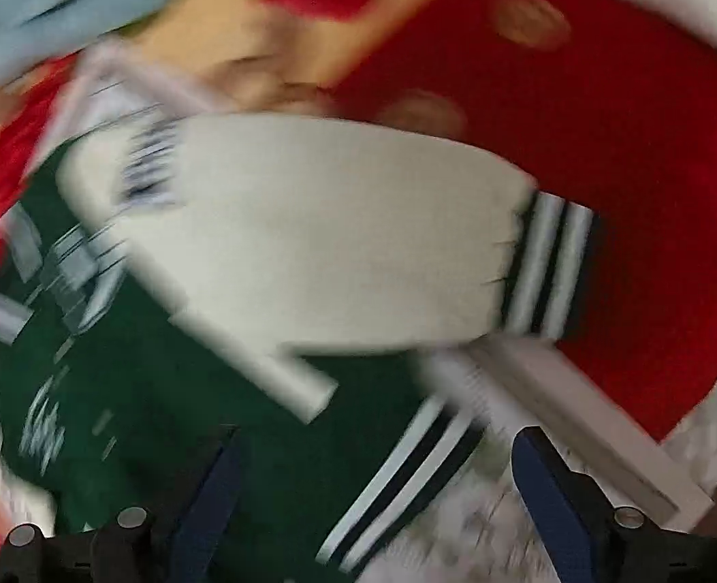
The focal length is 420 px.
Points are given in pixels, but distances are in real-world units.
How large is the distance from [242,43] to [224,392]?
0.37 m

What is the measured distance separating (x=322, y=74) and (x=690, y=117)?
0.34m

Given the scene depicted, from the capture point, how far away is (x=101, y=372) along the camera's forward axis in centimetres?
42.1

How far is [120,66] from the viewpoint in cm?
44.4

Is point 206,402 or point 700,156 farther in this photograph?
point 206,402

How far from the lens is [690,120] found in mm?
246

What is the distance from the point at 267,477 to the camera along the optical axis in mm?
333

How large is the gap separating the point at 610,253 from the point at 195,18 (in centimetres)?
52.1

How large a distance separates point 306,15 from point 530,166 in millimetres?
281

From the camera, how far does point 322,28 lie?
360mm

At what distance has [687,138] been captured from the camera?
24.8 cm

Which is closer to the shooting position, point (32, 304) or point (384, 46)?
point (384, 46)

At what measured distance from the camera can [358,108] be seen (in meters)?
0.34

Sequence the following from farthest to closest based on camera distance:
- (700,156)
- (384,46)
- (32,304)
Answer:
1. (32,304)
2. (384,46)
3. (700,156)

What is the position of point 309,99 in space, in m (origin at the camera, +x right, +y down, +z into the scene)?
(-0.048, -0.182, 0.360)

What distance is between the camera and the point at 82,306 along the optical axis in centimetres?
44.1

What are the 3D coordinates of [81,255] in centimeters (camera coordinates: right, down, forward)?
(-35.6, -5.3, 44.3)

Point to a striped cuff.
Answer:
[545,267]

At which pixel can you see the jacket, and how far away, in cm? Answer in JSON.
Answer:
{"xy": [218, 404], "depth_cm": 35.7}
